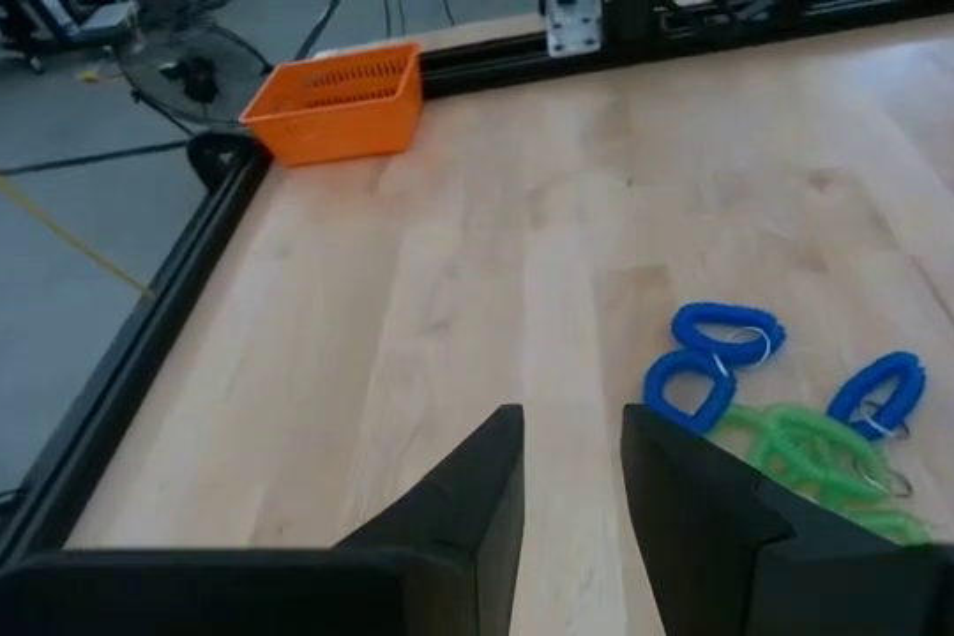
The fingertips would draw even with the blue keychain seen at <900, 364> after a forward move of 16.4 cm.
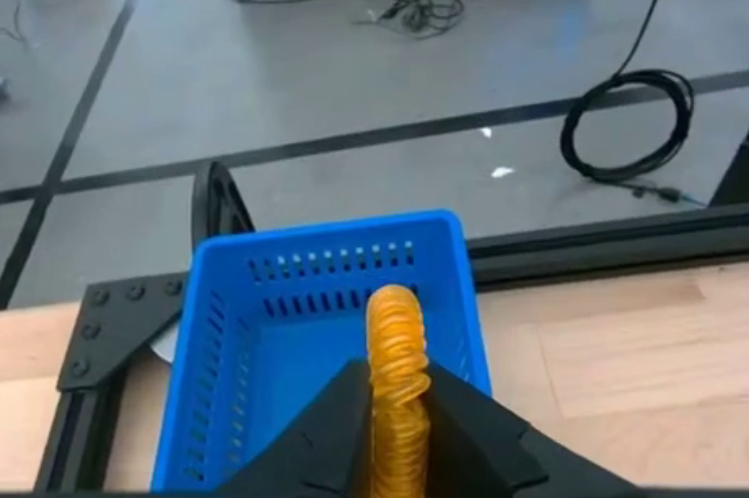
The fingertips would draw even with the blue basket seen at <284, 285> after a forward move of 12.8 cm.
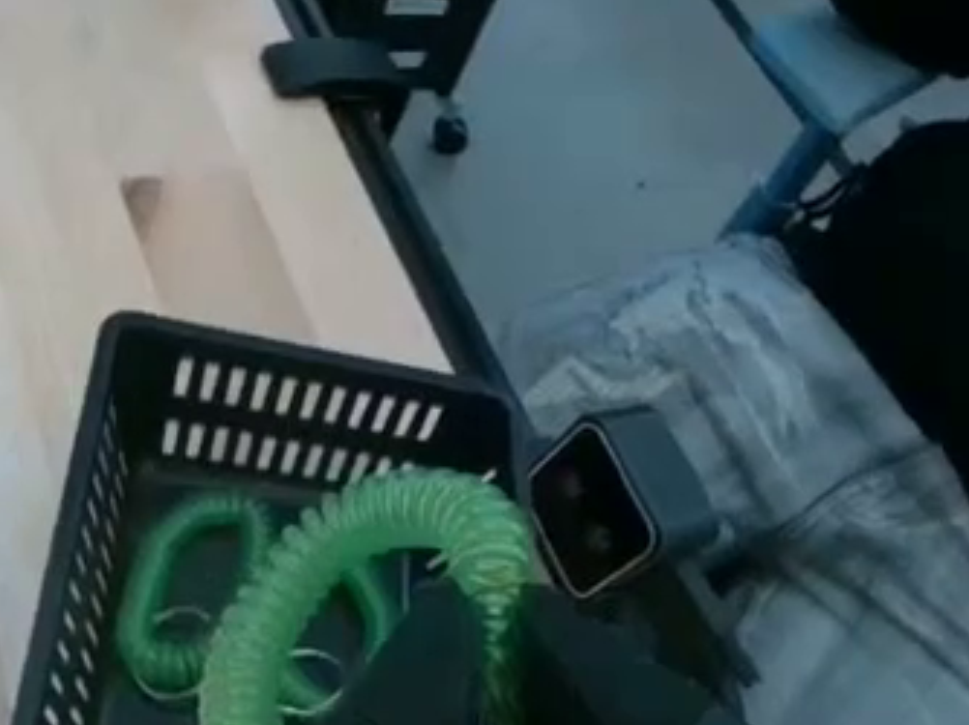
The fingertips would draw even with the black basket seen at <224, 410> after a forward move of 14.7 cm.
